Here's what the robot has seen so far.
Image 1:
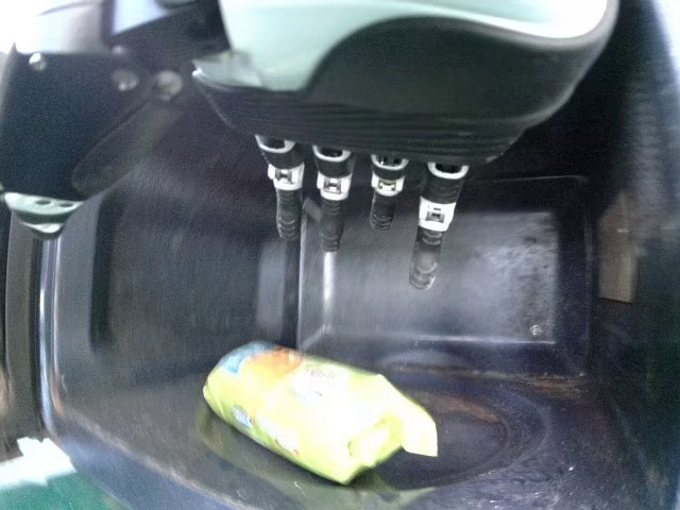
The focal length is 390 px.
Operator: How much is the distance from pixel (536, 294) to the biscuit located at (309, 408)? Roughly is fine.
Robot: Somewhere around 24 centimetres.
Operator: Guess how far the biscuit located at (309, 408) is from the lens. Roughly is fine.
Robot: Looks like 17 centimetres.
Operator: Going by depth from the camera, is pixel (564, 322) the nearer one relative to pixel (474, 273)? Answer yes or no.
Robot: yes
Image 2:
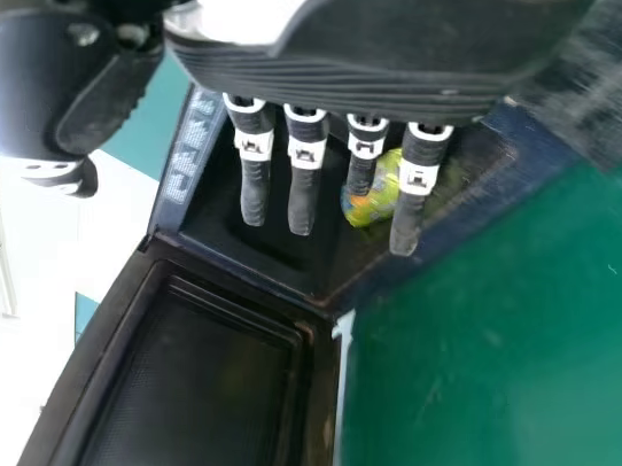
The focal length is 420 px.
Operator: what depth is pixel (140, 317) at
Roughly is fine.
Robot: About 42 centimetres.
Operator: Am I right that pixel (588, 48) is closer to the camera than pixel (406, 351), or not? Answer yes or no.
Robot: yes
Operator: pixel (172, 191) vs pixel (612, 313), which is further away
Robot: Probably pixel (172, 191).
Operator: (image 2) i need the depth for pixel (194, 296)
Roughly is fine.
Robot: About 46 centimetres.
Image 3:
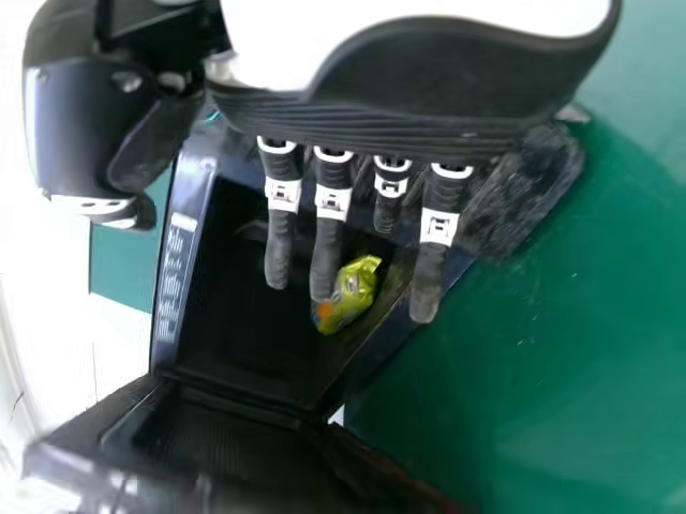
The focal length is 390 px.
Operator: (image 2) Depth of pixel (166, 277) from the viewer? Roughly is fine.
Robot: Approximately 46 centimetres.
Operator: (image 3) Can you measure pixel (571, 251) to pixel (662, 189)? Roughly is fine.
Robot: Approximately 7 centimetres.
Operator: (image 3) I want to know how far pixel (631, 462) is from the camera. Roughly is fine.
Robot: Its depth is about 14 centimetres.
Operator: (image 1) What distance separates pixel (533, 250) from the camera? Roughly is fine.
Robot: Around 33 centimetres.
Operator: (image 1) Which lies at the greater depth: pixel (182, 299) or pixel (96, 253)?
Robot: That would be pixel (182, 299).
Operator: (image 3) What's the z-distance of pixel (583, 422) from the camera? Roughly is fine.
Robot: Close to 18 centimetres.
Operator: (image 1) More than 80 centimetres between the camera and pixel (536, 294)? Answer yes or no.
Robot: no
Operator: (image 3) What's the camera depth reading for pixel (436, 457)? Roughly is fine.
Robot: Estimated at 29 centimetres.
